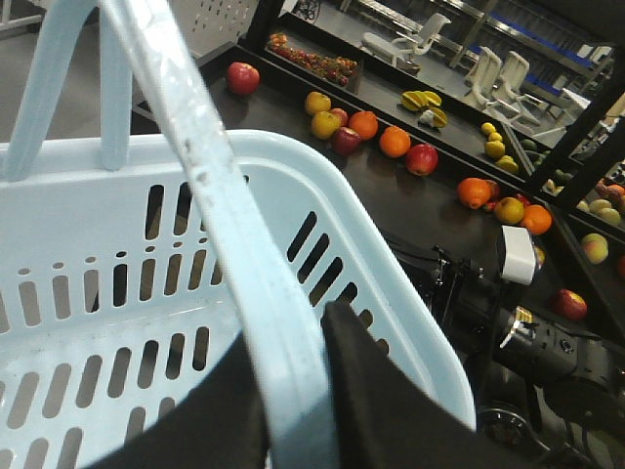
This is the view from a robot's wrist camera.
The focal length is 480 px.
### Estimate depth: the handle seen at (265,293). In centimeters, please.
9.1 centimeters

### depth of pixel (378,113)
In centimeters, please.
159.5 centimeters

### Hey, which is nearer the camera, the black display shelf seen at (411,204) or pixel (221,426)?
pixel (221,426)

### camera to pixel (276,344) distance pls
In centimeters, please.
8.7 centimeters

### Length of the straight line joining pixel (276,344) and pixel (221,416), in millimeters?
19 millimeters

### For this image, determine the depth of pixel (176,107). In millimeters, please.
105 millimeters

